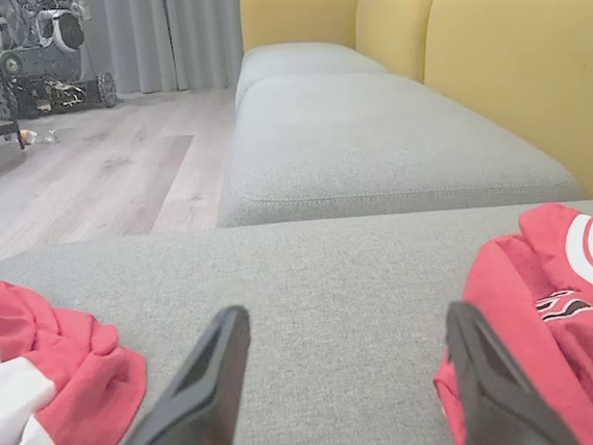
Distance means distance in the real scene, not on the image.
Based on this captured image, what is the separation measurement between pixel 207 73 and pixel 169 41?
315 millimetres

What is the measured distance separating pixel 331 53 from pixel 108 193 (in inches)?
44.12

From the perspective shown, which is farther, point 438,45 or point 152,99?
point 152,99

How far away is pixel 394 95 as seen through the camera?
1.254m

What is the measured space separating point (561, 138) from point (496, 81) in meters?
0.319

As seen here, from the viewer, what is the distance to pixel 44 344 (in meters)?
0.323

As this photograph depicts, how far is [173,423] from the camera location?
0.076 meters

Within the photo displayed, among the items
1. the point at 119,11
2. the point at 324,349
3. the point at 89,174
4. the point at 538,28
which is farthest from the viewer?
the point at 119,11

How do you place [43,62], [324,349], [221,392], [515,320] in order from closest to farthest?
[221,392], [515,320], [324,349], [43,62]

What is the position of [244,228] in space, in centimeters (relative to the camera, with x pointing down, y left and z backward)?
(0.7, 5.3, -53.8)

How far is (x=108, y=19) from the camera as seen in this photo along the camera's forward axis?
3.583 metres

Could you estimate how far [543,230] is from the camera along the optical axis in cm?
34.3

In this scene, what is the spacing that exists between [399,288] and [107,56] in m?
3.724

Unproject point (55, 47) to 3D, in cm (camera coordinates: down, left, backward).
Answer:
(-101.4, 139.7, -320.3)

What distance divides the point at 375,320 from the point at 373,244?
0.128 m

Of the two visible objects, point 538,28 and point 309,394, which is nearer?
point 309,394

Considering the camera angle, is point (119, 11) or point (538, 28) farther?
point (119, 11)

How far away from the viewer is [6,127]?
7.692 feet

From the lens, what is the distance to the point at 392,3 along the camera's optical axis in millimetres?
2044

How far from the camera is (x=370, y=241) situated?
0.471 m

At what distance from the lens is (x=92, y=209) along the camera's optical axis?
1.667 m

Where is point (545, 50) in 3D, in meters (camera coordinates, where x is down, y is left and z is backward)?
(-0.322, -0.465, -0.946)

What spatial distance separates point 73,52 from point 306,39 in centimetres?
143.2
